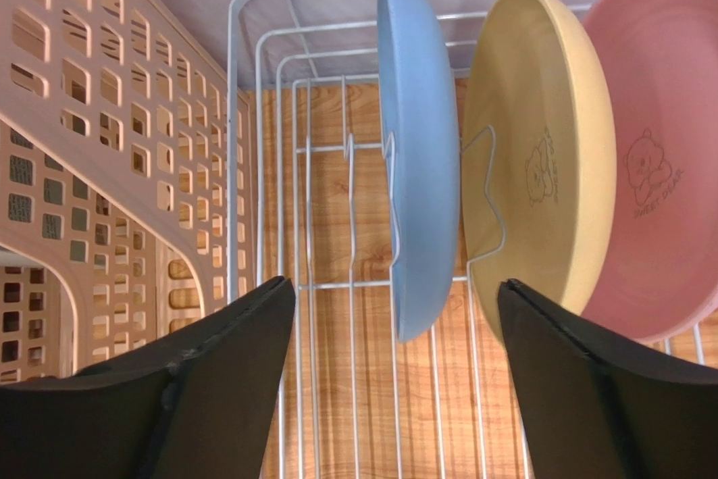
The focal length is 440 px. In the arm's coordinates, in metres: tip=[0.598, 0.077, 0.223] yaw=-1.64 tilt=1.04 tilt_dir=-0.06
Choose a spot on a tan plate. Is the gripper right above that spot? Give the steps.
Tan plate: pixel (536, 92)
Spot straight below the gripper: (395, 288)
Offset right in the image ≈ 0.073 m
Offset up in the image ≈ 0.101 m
Image right, in the arm's axes = (cos(yaw), sin(yaw)) = (cos(-1.64), sin(-1.64)) = (-0.069, -0.998)
Image up, in the arm's axes = (-sin(yaw), cos(yaw)) = (0.998, -0.069)
Move = offset right * image right + offset up * image up = 0.073 * (-0.069, -0.998) + 0.101 * (0.998, -0.069) = (0.096, -0.080) m
Goal = tip + move = (0.598, 0.077) + (0.096, -0.080) = (0.694, -0.003) m
Length of the move = sqrt(0.096^2 + (-0.080)^2) = 0.125 m
Lined up (within 0.02 m)? 0.125 >= 0.02, so no
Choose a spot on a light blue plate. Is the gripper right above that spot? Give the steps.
Light blue plate: pixel (416, 76)
Spot straight below the gripper: (395, 288)
Offset right in the image ≈ 0.010 m
Offset up in the image ≈ 0.077 m
Image right, in the arm's axes = (cos(yaw), sin(yaw)) = (cos(-1.64), sin(-1.64)) = (-0.069, -0.998)
Image up, in the arm's axes = (-sin(yaw), cos(yaw)) = (0.998, -0.069)
Move = offset right * image right + offset up * image up = 0.010 * (-0.069, -0.998) + 0.077 * (0.998, -0.069) = (0.076, -0.015) m
Goal = tip + move = (0.598, 0.077) + (0.076, -0.015) = (0.674, 0.062) m
Length of the move = sqrt(0.076^2 + (-0.015)^2) = 0.077 m
Lined up (within 0.02 m)? 0.077 >= 0.02, so no
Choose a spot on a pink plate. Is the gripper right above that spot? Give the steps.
Pink plate: pixel (692, 72)
Spot straight below the gripper: (395, 288)
Offset right in the image ≈ 0.142 m
Offset up in the image ≈ 0.101 m
Image right, in the arm's axes = (cos(yaw), sin(yaw)) = (cos(-1.64), sin(-1.64)) = (-0.069, -0.998)
Image up, in the arm's axes = (-sin(yaw), cos(yaw)) = (0.998, -0.069)
Move = offset right * image right + offset up * image up = 0.142 * (-0.069, -0.998) + 0.101 * (0.998, -0.069) = (0.091, -0.149) m
Goal = tip + move = (0.598, 0.077) + (0.091, -0.149) = (0.689, -0.072) m
Length of the move = sqrt(0.091^2 + (-0.149)^2) = 0.175 m
Lined up (within 0.02 m)? 0.175 >= 0.02, so no
